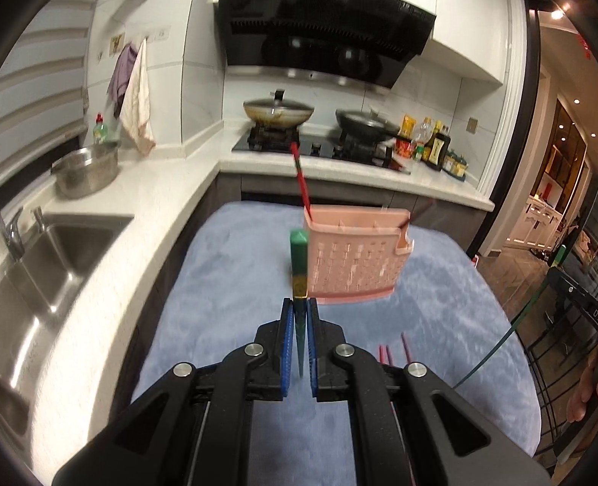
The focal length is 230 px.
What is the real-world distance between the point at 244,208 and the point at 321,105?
0.905 meters

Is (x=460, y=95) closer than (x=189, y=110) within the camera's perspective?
No

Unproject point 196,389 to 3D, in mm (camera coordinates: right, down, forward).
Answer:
(-32, 45, 57)

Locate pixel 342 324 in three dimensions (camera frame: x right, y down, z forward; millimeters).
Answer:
(70, 130, 351)

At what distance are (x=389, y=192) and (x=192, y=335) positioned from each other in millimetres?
836

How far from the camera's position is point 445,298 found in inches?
15.90

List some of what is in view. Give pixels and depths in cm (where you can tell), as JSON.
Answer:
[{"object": "blue cloth", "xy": [231, 301], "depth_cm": 36.4}, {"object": "sink", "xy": [52, 255]}, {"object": "steel pot", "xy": [86, 172]}, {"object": "pink slotted holder", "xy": [356, 255], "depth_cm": 33.5}, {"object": "green chopstick", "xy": [299, 258]}, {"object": "red chopstick", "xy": [301, 175], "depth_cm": 32.5}]

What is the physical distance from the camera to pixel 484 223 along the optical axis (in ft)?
3.268

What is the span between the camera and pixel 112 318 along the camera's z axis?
23.8cm

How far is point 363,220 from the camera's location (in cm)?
37.5

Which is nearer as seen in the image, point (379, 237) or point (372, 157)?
point (379, 237)

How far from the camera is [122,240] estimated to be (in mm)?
361

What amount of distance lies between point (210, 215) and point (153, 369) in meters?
0.564

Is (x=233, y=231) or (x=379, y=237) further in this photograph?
(x=233, y=231)

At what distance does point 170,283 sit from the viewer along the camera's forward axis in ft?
1.459

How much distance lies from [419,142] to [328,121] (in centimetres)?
56.5

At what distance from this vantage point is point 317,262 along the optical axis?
0.337 meters

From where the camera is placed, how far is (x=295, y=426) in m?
0.218
